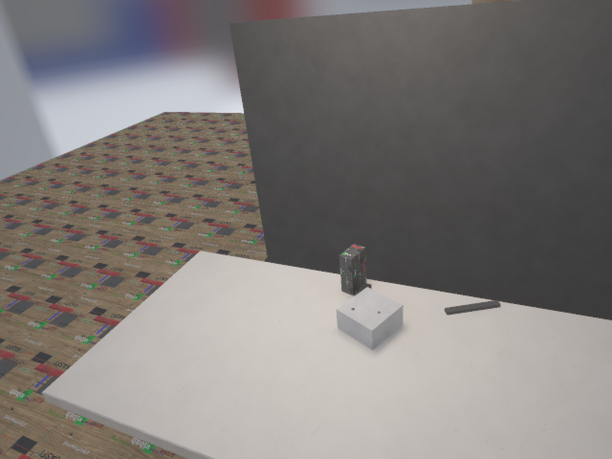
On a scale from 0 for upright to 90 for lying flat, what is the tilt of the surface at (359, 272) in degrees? 0
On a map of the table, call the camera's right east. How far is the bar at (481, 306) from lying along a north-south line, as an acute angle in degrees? 86
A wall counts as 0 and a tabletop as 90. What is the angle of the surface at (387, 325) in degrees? 1
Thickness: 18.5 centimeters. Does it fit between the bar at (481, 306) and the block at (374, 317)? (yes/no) No
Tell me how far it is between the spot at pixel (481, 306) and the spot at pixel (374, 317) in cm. 24.0
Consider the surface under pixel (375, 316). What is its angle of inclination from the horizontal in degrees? 1
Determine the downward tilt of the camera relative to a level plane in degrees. 29
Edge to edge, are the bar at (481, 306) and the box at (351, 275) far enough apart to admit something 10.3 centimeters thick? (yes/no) Yes
